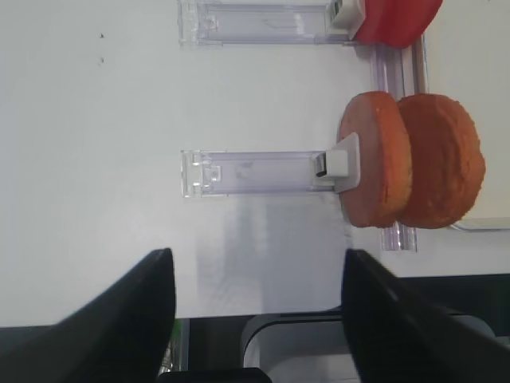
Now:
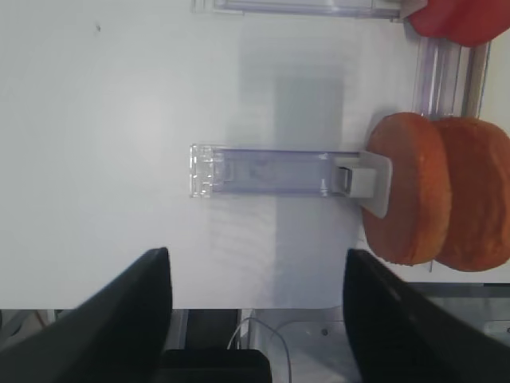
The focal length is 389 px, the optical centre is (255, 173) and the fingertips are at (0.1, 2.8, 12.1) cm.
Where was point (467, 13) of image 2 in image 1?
[396, 13]
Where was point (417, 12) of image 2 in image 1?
[361, 27]
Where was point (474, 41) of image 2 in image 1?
[408, 39]
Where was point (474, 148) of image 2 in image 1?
[424, 110]
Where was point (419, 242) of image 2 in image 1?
[388, 191]
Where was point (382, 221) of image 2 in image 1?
[356, 190]
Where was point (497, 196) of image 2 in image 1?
[449, 138]
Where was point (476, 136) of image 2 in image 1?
[424, 102]
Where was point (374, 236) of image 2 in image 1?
[351, 208]
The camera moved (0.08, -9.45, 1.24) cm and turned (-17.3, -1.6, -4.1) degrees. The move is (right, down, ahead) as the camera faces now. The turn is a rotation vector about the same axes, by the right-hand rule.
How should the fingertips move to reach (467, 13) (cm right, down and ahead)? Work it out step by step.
Match in image 1: (396, 13)
Lens distortion: small
Corrected for the turn = (396, 13) rotated by (17.3, 1.6, 4.1) degrees = (456, -138)
Shift in y = -138 - 13 = -151 px
Pixels from centre = -138 - 173 = -311 px
Depth = (focal length × move down - pixels from centre × move ahead) / shift = (389 × (-9.45) - (-311) × 1.24) / (-151) = (-3676.05 - (-385.64)) / (-151) = -3290.41 / (-151) = 21.8 cm
Right of the camera ≈ 11.7 cm
Down from the camera ≈ -8.8 cm
From the fingertips = (right, down, depth) - fingertips = (11.7, -8.8, 21.8) - (0.1, 2.8, 12.1) = (11.6, -11.6, 9.7) cm
Between the fingers? no
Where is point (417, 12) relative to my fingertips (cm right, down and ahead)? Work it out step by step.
Match in image 1: (361, 27)
Lens distortion: small
Corrected for the turn = (361, 27) rotated by (17.3, 1.6, 4.1) degrees = (410, -121)
Shift in y = -121 - 12 = -133 px
Pixels from centre = -121 - 173 = -294 px
Depth = (focal length × move down - pixels from centre × move ahead) / shift = (389 × (-9.45) - (-294) × 1.24) / (-133) = (-3676.05 - (-364.56)) / (-133) = -3311.49 / (-133) = 24.9 cm
Right of the camera ≈ 10.3 cm
Down from the camera ≈ -10.2 cm
From the fingertips = (right, down, depth) - fingertips = (10.3, -10.2, 24.9) - (0.1, 2.8, 12.1) = (10.2, -13.0, 12.8) cm
Between the fingers? no
